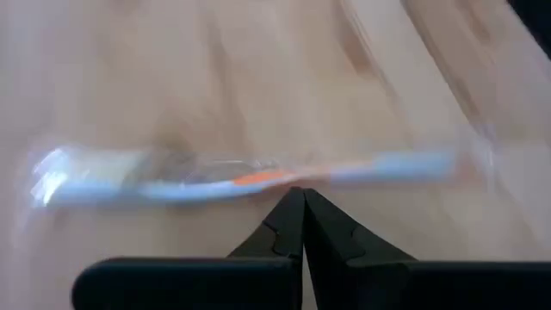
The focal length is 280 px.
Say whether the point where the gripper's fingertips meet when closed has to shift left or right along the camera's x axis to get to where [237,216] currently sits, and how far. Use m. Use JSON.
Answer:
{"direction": "left", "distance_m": 0.027}

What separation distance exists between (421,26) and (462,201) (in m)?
0.114

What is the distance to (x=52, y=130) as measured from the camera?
115 mm

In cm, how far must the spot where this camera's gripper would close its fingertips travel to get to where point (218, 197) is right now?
3.5

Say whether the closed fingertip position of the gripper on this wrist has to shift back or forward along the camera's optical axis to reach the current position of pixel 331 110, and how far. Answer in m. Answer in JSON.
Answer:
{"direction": "forward", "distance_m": 0.028}

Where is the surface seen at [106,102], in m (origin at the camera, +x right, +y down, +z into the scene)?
(-0.076, -0.025, 0.123)

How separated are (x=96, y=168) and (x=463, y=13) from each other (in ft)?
0.787

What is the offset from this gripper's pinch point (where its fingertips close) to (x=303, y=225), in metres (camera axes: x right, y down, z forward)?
(-0.003, 0.000, -0.031)

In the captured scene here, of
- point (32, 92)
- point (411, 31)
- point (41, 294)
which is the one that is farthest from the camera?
point (411, 31)

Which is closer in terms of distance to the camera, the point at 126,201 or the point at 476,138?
the point at 126,201

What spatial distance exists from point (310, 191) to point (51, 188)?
0.101 meters

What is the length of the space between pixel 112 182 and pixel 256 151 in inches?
2.38

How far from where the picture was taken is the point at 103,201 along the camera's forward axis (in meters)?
0.109

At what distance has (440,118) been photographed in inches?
5.85

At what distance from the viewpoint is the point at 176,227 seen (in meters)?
0.111

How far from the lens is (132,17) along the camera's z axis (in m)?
0.137

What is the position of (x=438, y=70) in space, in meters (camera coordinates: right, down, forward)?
(0.095, -0.052, 0.163)

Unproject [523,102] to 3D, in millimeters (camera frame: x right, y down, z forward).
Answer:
(150, -34, 168)

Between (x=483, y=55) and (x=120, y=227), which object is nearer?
(x=120, y=227)

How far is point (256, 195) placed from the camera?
118 millimetres

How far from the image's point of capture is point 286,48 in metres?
0.148

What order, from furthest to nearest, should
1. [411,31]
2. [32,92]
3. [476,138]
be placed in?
[411,31] > [476,138] > [32,92]

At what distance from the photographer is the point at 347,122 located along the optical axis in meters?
0.137

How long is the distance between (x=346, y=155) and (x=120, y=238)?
0.101 meters

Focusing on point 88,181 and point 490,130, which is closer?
point 88,181

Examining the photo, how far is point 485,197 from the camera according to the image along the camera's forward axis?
0.438 feet

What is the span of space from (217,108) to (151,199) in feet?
0.160
